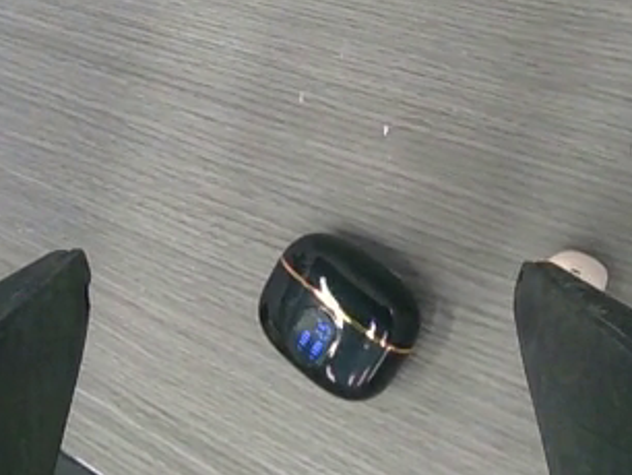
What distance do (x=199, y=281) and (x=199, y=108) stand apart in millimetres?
66

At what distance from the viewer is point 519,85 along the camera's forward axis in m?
0.247

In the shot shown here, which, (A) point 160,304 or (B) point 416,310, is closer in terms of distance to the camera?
(B) point 416,310

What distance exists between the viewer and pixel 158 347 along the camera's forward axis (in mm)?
322

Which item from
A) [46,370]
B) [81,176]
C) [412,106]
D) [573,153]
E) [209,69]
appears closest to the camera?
[46,370]

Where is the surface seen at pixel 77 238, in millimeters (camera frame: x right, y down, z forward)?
(-100, 0, 339)

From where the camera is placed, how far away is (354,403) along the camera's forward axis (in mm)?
282

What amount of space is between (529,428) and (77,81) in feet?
0.729

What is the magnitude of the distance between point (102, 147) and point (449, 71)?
150mm

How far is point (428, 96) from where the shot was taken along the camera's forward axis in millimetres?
261

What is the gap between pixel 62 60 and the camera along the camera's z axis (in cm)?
33.8

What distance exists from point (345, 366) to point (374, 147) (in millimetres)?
73

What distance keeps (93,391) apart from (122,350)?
0.97 inches

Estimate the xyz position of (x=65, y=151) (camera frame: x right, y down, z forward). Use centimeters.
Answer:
(-10.6, -3.6, 34.0)

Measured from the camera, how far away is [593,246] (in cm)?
24.0

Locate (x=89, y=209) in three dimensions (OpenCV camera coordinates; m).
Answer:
(-0.094, -0.012, 0.335)

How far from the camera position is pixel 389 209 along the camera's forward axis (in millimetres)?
271

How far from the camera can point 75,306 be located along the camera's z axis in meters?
0.143

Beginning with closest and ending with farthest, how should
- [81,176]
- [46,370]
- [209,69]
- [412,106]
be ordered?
[46,370], [412,106], [209,69], [81,176]

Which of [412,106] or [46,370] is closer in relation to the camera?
[46,370]

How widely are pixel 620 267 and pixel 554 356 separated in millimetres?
123

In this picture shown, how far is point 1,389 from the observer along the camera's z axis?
111 mm

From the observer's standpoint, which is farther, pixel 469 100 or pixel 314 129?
pixel 314 129
